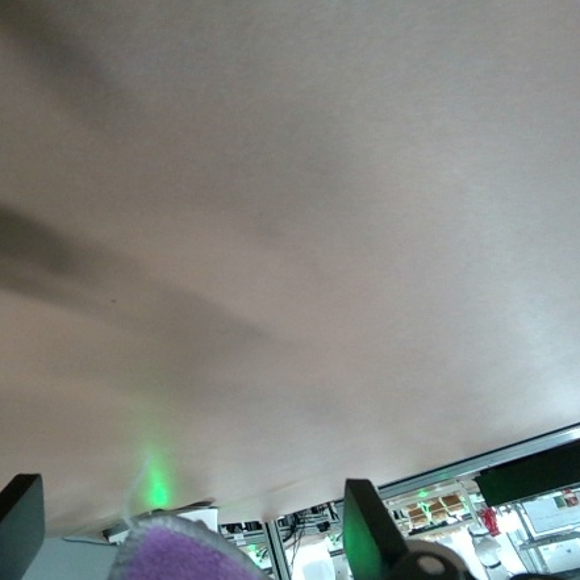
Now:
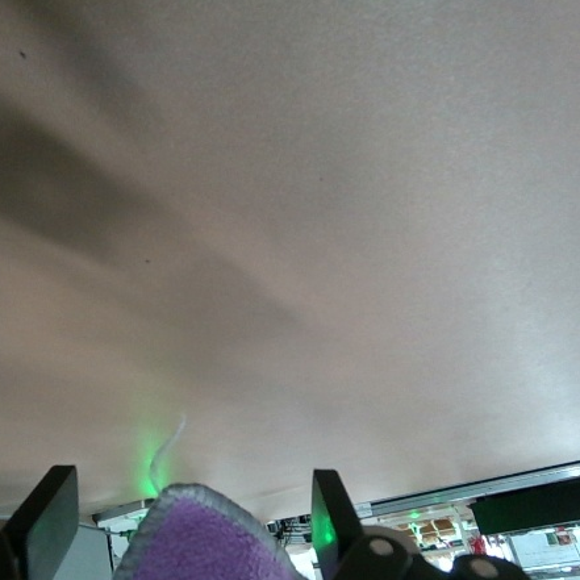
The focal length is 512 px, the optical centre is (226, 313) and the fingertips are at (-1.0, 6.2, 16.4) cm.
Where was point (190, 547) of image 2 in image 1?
[163, 570]
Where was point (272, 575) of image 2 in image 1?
out of view
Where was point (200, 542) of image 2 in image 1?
[172, 564]
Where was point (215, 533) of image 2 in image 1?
[185, 555]
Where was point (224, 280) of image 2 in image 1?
[189, 309]
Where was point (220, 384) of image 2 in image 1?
[204, 398]
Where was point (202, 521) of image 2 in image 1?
[173, 546]
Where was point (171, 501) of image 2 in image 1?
[143, 531]
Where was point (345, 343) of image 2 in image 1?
[318, 348]
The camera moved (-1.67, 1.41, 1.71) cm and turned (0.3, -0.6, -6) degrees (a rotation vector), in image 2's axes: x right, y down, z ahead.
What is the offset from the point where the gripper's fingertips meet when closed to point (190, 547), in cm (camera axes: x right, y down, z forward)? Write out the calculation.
Match in image 1: (163, 570)
Lens distortion: small
Without the rotation = (163, 570) rotated by (-0.3, 0.6, 6) degrees = (142, 565)
Disparity in x = 142 - 190 = -48 px
Pixels from centre = 142 - 226 = -84 px
Depth = (focal length * move right - pixels from centre * move ahead) / disparity = (512 * (-1.67) - (-84) * 1.71) / (-48) = (-855.04 - (-143.64)) / (-48) = -711.4 / (-48) = 14.8 cm
Right of the camera = (x - centre x) * depth / focal length = (190 - 226) * 14.8 / 512 = -1.0 cm
Down from the camera = (y - centre y) * depth / focal length = (547 - 313) * 14.8 / 512 = 6.8 cm
From the fingertips = (right, down, depth) - fingertips = (-1.0, 6.8, 14.8) - (-1.0, 6.2, 16.4) = (0.0, 0.6, -1.6) cm
If I closed now, would that point be between the fingertips? yes
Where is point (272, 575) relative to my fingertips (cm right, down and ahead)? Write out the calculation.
Match in image 1: out of view, so can't triangulate
Estimated depth ~ 16.1 cm
Right of the camera = (x - centre x) * depth / focal length = (272 - 226) * 16.1 / 512 = 1.4 cm
Down from the camera = (y - centre y) * depth / focal length = (575 - 313) * 16.1 / 512 = 8.2 cm
From the fingertips = (right, down, depth) - fingertips = (1.4, 8.2, 16.1) - (-1.0, 6.2, 16.4) = (2.4, 2.0, -0.3) cm
If I closed now, would that point be between the fingertips? no
